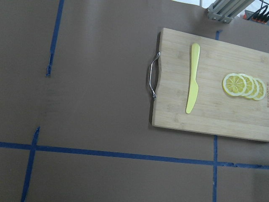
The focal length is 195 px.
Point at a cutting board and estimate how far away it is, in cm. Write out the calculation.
Pixel: (236, 117)
Opposite edges: (207, 134), (220, 41)
Size in pixels = √((220 − 207)² + (134 − 41)²) = 94 px
Physical size ≈ 24.2 cm
Depth = focal length × physical size / size in pixels = 195 × 24.2 / 94 = 50.2 cm
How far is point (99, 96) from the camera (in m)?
0.427
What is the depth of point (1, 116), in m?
0.379
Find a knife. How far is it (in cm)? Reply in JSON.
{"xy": [192, 79], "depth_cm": 46.8}
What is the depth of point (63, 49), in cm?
42.7
